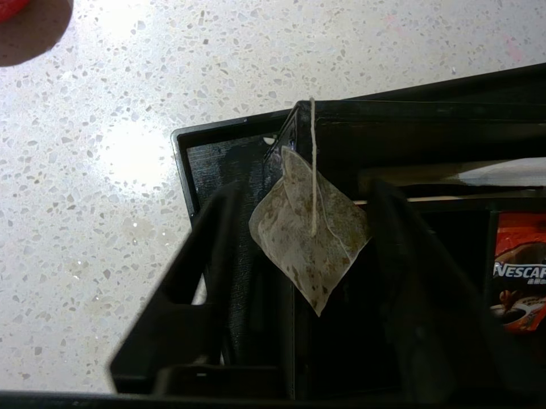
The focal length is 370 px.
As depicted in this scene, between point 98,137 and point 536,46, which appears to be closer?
point 98,137

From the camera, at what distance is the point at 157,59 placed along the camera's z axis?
0.205 m

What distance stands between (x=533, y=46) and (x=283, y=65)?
0.609 ft

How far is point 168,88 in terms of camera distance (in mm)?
204

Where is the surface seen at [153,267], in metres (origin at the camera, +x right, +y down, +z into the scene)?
(-0.063, 0.033, 0.193)

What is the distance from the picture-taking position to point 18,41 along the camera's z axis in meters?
0.196

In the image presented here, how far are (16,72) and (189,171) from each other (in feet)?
0.346

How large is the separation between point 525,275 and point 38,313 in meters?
0.242

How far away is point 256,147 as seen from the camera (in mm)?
207

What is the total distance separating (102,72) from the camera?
200 millimetres

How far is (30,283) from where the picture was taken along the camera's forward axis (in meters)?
0.183

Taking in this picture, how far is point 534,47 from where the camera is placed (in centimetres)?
25.4

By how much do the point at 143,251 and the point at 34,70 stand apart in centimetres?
11.4

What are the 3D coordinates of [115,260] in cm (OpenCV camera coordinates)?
(-8.2, 2.9, 19.0)

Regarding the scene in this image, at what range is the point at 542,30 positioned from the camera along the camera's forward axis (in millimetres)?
256

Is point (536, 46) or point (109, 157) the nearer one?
point (109, 157)

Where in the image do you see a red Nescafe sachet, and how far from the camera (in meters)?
(534, 278), 0.175 meters

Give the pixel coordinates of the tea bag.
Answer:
[310, 250]
